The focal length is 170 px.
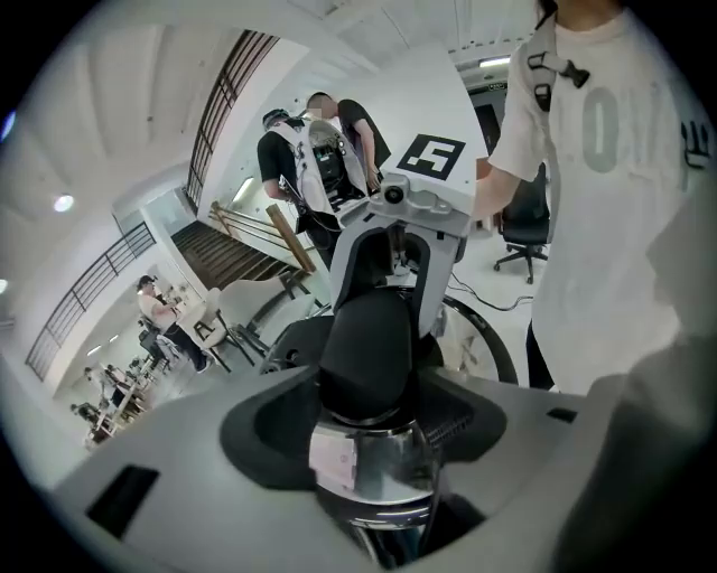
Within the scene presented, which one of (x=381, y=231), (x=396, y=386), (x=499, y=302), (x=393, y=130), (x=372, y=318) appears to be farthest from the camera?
(x=393, y=130)

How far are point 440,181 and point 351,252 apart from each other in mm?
96

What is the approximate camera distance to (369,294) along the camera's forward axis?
5.06 inches

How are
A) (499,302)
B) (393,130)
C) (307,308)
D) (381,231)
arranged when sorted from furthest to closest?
1. (393,130)
2. (499,302)
3. (307,308)
4. (381,231)

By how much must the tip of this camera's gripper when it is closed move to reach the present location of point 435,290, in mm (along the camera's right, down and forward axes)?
(43, -50, 4)

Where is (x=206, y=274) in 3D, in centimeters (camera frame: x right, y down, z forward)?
(-182.5, -12.2, 156.5)

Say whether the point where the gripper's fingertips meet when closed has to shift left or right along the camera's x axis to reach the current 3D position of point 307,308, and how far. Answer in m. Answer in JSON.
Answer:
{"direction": "left", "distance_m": 0.327}

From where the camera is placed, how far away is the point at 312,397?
74 millimetres

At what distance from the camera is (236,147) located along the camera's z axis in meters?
1.788

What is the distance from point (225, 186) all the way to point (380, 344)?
15.123 ft

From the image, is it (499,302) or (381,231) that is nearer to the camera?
(381,231)

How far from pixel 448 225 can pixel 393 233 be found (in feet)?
0.168

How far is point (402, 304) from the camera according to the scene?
11.5 cm

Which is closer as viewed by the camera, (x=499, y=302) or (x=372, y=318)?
(x=372, y=318)

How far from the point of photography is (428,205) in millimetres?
130

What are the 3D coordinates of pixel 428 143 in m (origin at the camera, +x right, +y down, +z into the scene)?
(0.062, -0.133, 0.125)

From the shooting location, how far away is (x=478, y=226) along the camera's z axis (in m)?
2.128

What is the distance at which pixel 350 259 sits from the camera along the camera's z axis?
145 mm

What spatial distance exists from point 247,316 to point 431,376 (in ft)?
3.853

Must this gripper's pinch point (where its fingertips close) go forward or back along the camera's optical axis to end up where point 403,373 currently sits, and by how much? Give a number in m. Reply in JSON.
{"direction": "back", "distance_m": 0.027}

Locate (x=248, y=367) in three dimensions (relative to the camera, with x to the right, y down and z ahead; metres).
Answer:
(-1.166, 0.844, 1.431)

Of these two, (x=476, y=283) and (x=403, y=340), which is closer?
(x=403, y=340)

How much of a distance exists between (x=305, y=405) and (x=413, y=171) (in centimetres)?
18.1

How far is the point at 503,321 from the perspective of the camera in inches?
42.47

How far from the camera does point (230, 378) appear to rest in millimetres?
1380

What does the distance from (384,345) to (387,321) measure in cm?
1.7

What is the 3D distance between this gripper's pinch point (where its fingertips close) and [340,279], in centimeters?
7.1
